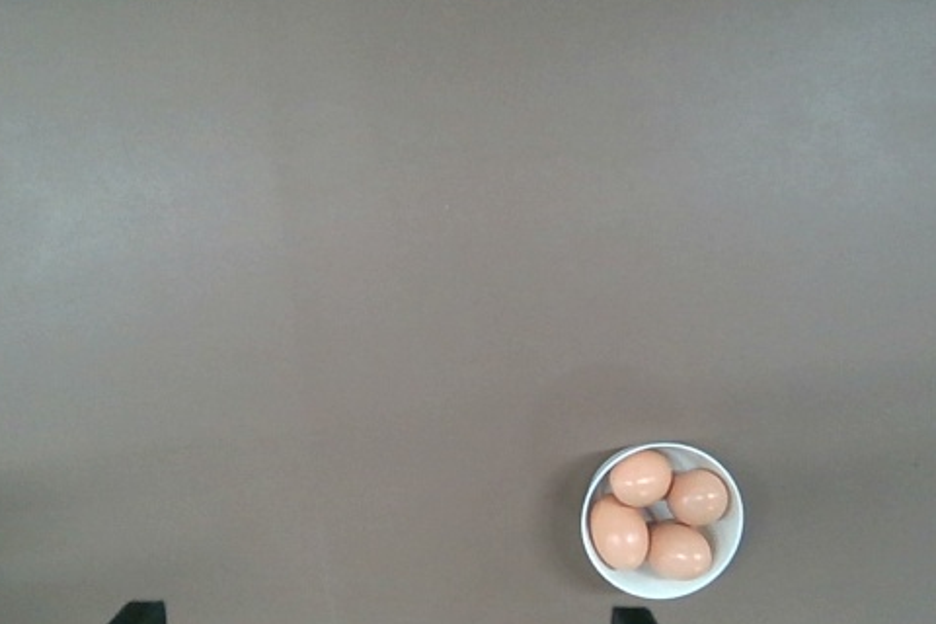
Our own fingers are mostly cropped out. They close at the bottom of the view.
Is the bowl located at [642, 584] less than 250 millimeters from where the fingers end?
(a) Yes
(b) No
(b)
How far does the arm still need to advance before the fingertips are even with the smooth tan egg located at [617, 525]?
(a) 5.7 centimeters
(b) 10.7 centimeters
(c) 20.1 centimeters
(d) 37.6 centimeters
(d)
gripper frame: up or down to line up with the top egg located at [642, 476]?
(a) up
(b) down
(b)
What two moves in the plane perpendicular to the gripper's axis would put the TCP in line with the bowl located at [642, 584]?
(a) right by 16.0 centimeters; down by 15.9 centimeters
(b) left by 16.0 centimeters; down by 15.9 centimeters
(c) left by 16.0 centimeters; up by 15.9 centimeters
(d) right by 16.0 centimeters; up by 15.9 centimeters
(a)
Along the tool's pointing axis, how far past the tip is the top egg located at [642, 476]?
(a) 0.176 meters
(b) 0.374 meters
(b)
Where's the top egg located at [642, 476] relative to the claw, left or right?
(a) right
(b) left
(a)
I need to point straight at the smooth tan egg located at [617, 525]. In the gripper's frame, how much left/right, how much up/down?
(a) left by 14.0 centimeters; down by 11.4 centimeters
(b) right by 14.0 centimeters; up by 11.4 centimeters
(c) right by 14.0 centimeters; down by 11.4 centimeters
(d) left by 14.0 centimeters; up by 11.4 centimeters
(c)
